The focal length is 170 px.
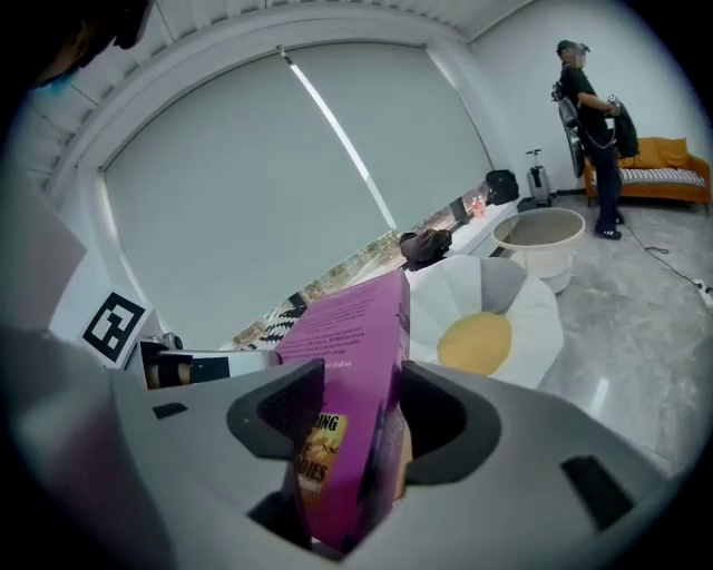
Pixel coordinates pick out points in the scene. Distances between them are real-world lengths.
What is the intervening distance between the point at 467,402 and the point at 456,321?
95.3 cm

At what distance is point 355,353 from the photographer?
0.387 feet

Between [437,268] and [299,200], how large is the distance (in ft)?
3.029

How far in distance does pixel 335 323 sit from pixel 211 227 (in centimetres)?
113.9

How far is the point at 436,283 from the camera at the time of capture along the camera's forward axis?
91.4 cm

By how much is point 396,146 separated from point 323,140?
0.536 m

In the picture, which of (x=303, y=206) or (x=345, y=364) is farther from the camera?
(x=303, y=206)

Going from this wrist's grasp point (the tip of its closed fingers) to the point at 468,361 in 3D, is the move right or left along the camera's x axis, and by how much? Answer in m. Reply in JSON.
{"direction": "right", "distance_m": 0.471}

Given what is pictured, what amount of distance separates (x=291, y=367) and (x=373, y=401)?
5.4 centimetres

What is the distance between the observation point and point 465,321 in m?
0.819

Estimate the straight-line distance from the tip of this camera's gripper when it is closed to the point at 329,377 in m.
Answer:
0.025

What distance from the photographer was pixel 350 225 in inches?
41.64

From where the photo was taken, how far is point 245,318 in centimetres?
93.7

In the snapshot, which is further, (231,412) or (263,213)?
(263,213)

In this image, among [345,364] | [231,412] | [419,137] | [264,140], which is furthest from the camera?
[419,137]

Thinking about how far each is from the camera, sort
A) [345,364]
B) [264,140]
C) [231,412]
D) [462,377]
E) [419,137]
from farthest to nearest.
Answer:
[419,137] > [264,140] > [345,364] > [462,377] > [231,412]

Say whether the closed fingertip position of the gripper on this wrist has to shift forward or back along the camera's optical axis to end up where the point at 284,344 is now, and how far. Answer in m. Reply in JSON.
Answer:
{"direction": "forward", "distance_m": 0.053}

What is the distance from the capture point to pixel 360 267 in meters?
1.433

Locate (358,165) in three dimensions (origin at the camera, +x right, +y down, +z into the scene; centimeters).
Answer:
(-2.4, -77.6, 100.5)

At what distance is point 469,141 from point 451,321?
189.9 cm

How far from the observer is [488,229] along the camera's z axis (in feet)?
4.075

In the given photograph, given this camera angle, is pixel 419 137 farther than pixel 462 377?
Yes

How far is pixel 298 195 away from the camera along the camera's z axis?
92.2cm

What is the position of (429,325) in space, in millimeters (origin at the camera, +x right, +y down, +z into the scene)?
(364, 243, 855)

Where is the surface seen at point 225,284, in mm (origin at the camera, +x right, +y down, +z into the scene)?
(-831, 24, 867)

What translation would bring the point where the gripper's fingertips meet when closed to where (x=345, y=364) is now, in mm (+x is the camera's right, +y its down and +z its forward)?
(-4, 8, 8)

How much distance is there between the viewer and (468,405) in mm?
52
